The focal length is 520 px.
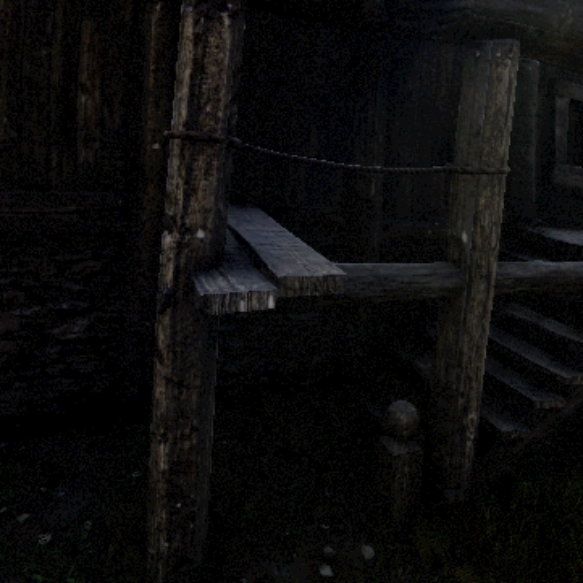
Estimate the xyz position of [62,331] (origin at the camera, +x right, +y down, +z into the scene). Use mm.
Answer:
(-2292, 369, 5399)

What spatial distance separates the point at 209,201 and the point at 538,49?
3.01 meters

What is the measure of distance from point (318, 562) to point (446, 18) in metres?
4.26

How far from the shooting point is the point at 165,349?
353 centimetres

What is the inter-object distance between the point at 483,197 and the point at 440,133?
2.63 meters

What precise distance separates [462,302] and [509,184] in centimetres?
340

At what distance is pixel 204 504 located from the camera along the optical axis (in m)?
3.91

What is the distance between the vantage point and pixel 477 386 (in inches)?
173

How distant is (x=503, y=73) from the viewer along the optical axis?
3.80 meters

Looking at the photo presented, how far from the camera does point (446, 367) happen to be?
4350 millimetres

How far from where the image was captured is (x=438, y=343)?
4398mm

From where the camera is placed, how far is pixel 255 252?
12.1 feet

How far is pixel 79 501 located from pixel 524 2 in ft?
17.9

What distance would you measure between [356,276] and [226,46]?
1.85m

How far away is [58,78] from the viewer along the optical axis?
4827 mm

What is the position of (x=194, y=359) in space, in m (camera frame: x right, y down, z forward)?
(-0.63, 0.43, 3.55)

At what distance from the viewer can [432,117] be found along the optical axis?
6181 millimetres

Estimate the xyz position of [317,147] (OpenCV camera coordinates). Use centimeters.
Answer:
(31, -167, 577)
